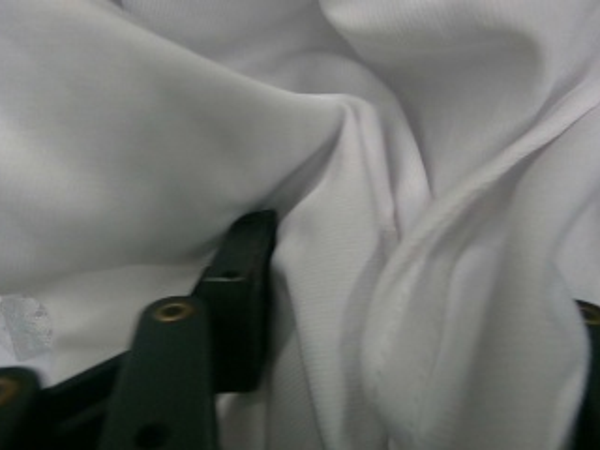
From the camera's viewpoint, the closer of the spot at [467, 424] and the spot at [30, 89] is the spot at [467, 424].
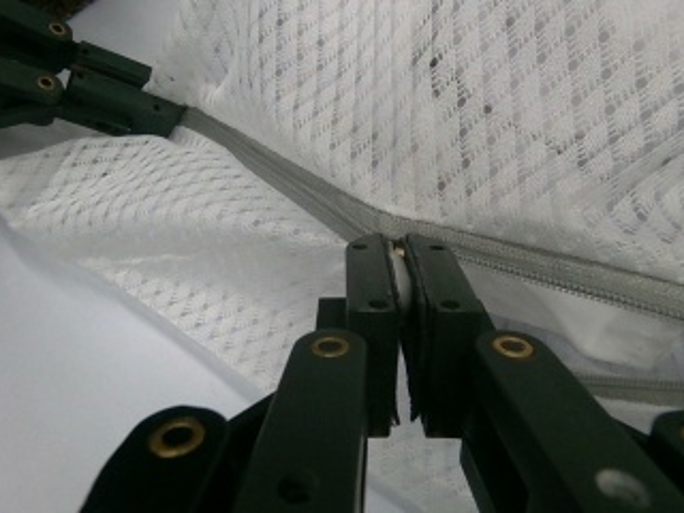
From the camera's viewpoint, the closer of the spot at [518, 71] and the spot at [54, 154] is the spot at [518, 71].
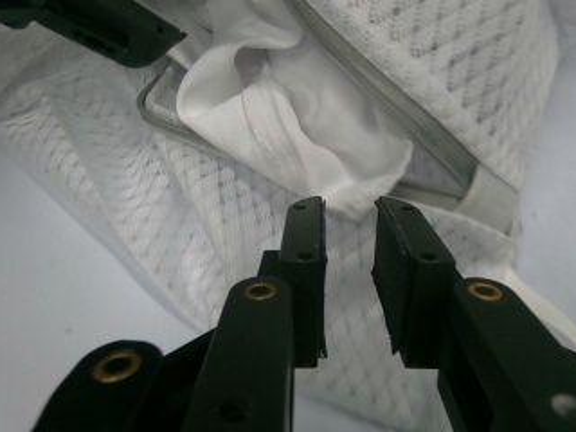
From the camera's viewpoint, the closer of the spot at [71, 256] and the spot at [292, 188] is the spot at [292, 188].
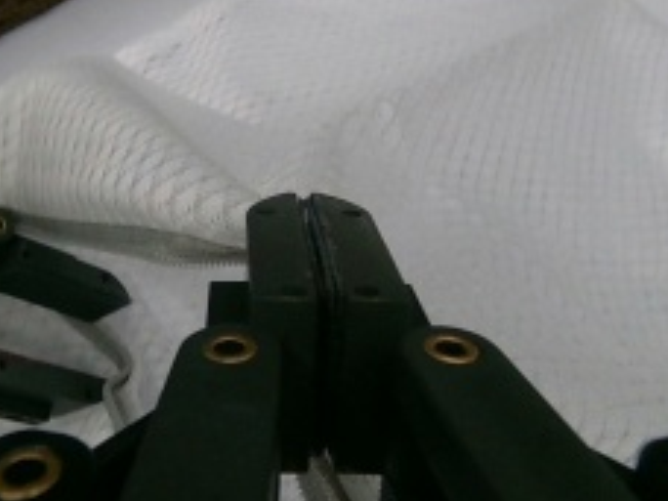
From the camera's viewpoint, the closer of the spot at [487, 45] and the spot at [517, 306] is the spot at [517, 306].
